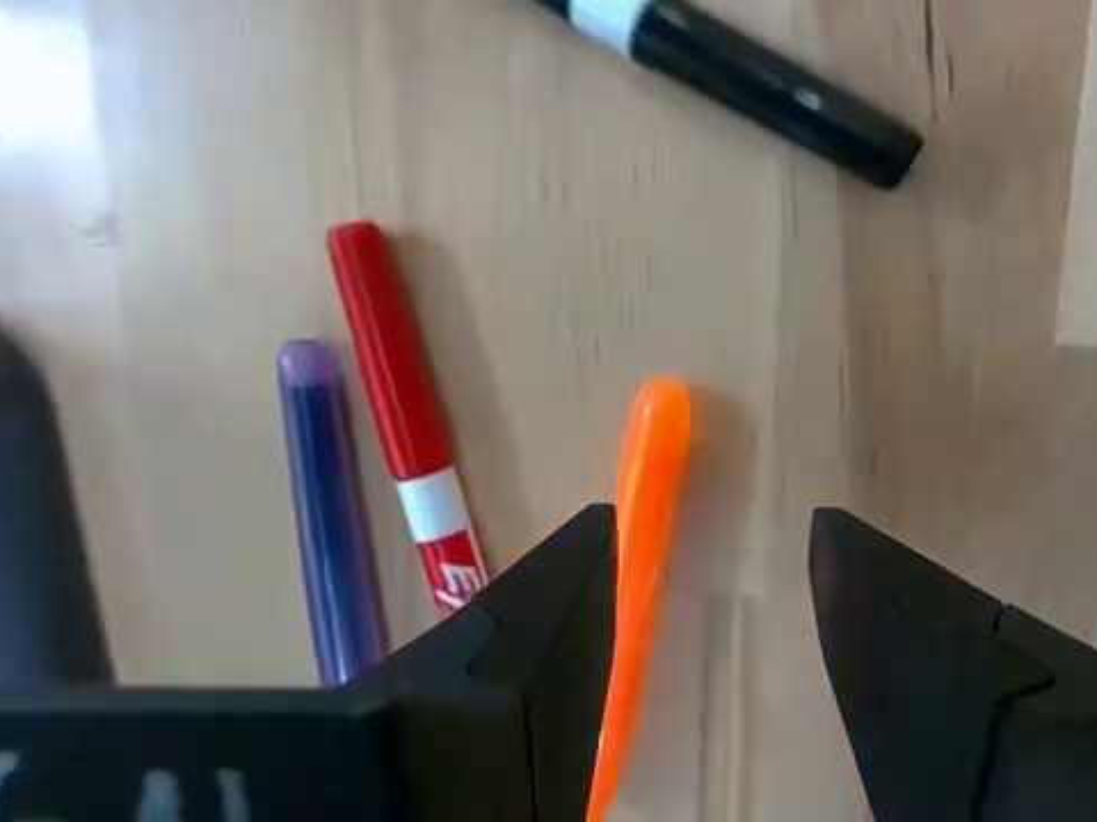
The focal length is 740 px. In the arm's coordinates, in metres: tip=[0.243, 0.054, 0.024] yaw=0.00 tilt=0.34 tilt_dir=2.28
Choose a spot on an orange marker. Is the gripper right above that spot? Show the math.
Orange marker: pixel (643, 549)
Going straight down, the gripper lands at: (745, 516)
Offset right in the picture ≈ -0.017 m
Offset up in the picture ≈ -0.006 m
Picture right, in the arm's axes = (cos(yaw), sin(yaw)) = (cos(0.00), sin(0.00)) = (1.000, 0.000)
Picture up, in the arm's axes = (-sin(yaw), cos(yaw)) = (0.000, 1.000)
Move = offset right × picture right + offset up × picture up = -0.017 × (1.000, 0.000) + (-0.006) × (0.000, 1.000) = (-0.017, -0.006) m
Goal = tip + move = (0.243, 0.054) + (-0.017, -0.006) = (0.226, 0.048) m
Distance to move = √((-0.017)² + (-0.006)²) = 0.018 m
Lined up (within 0.02 m)? 0.018 < 0.02, so yes
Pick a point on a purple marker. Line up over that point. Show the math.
Purple marker: pixel (330, 489)
Going straight down, the gripper lands at: (745, 516)
Offset right in the picture ≈ -0.079 m
Offset up in the picture ≈ 0.003 m
Picture right, in the arm's axes = (cos(yaw), sin(yaw)) = (cos(0.00), sin(0.00)) = (1.000, 0.000)
Picture up, in the arm's axes = (-sin(yaw), cos(yaw)) = (0.000, 1.000)
Move = offset right × picture right + offset up × picture up = -0.079 × (1.000, 0.000) + 0.003 × (0.000, 1.000) = (-0.079, 0.003) m
Goal = tip + move = (0.243, 0.054) + (-0.079, 0.003) = (0.164, 0.057) m
Distance to move = √((-0.079)² + 0.003²) = 0.079 m
Lined up to begin with (within 0.02 m)? 0.079 ≥ 0.02, so no
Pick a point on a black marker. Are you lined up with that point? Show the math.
Black marker: pixel (746, 81)
Going straight down, the gripper lands at: (745, 516)
Offset right in the picture ≈ 0.001 m
Offset up in the picture ≈ 0.069 m
Picture right, in the arm's axes = (cos(yaw), sin(yaw)) = (cos(0.00), sin(0.00)) = (1.000, 0.000)
Picture up, in the arm's axes = (-sin(yaw), cos(yaw)) = (0.000, 1.000)
Move = offset right × picture right + offset up × picture up = 0.001 × (1.000, 0.000) + 0.069 × (0.000, 1.000) = (0.001, 0.069) m
Goal = tip + move = (0.243, 0.054) + (0.001, 0.069) = (0.244, 0.123) m
Distance to move = √(0.001² + 0.069²) = 0.069 m
Lined up (within 0.02 m)? 0.069 ≥ 0.02, so no
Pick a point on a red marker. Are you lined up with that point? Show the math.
Red marker: pixel (398, 398)
Going straight down, the gripper lands at: (745, 516)
Offset right in the picture ≈ -0.061 m
Offset up in the picture ≈ 0.021 m
Picture right, in the arm's axes = (cos(yaw), sin(yaw)) = (cos(0.00), sin(0.00)) = (1.000, 0.000)
Picture up, in the arm's axes = (-sin(yaw), cos(yaw)) = (0.000, 1.000)
Move = offset right × picture right + offset up × picture up = -0.061 × (1.000, 0.000) + 0.021 × (0.000, 1.000) = (-0.061, 0.021) m
Goal = tip + move = (0.243, 0.054) + (-0.061, 0.021) = (0.182, 0.075) m
Distance to move = √((-0.061)² + 0.021²) = 0.065 m
Lined up (within 0.02 m)? 0.065 ≥ 0.02, so no
